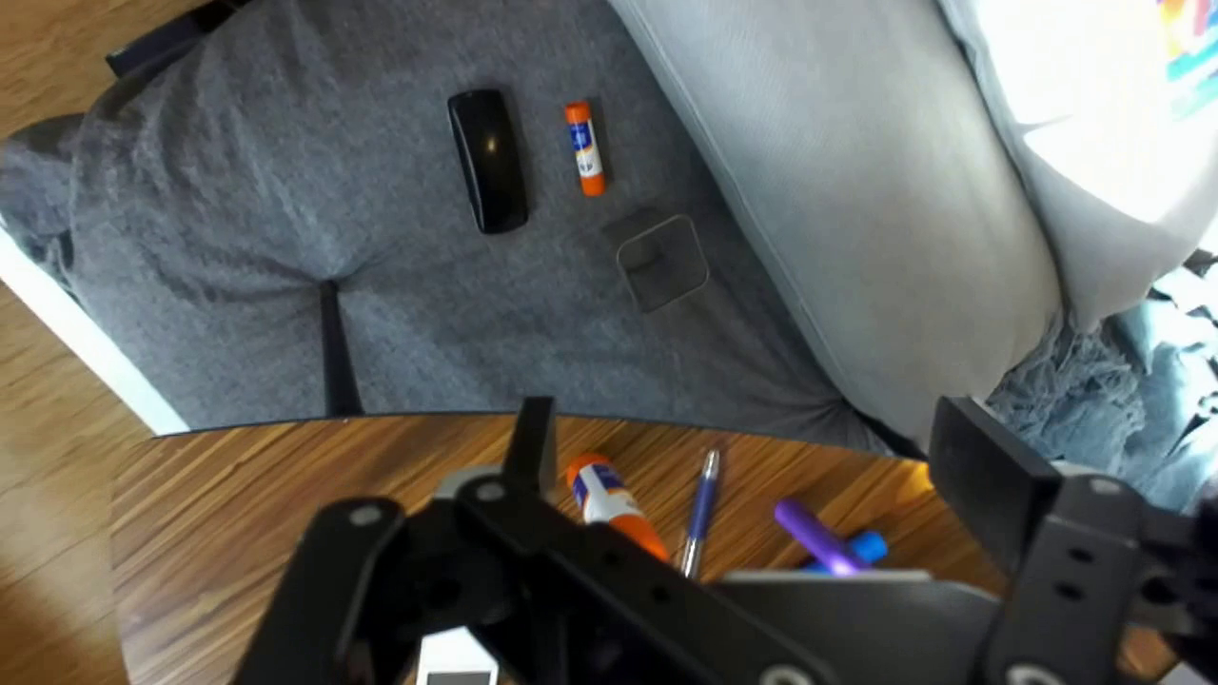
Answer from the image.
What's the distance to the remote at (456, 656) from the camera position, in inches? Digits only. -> 14.9
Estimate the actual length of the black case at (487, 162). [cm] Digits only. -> 15.6
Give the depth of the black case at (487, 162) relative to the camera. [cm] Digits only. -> 76.2
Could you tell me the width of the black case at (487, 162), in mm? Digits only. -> 64
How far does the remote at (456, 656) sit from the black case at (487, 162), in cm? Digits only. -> 53.5
